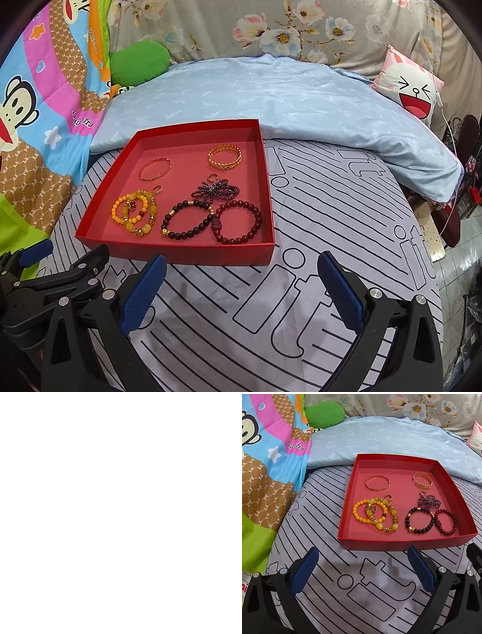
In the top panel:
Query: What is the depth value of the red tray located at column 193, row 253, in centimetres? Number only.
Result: 16.6
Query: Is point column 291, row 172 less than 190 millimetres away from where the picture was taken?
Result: No.
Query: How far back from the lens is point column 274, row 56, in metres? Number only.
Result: 0.785
